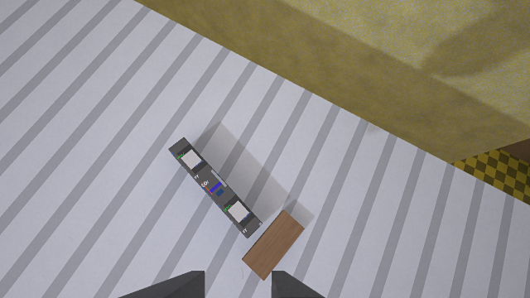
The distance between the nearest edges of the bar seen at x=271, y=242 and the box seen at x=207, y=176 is 0.8 cm.
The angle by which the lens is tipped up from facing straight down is 19 deg.
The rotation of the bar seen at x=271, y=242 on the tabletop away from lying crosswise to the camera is 49 deg.
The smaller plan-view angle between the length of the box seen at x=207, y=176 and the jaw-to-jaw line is 46 deg.
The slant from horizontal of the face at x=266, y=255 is 0 deg.
